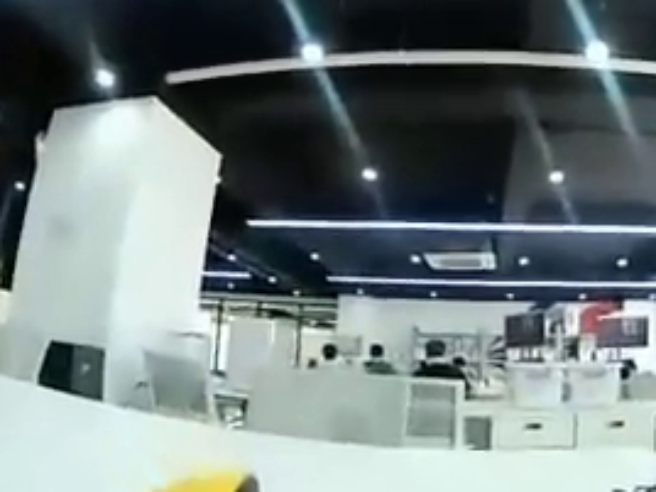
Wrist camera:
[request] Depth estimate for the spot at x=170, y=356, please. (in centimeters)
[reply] Approximately 273.9 centimeters.
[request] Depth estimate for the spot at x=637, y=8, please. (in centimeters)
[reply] Approximately 223.5 centimeters.
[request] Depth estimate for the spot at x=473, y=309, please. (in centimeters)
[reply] Approximately 528.0 centimeters.
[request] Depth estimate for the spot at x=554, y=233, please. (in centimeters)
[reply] Approximately 499.0 centimeters.
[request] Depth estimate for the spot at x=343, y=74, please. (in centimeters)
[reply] Approximately 332.4 centimeters.
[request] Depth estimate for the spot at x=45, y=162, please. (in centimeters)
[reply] Approximately 338.6 centimeters.
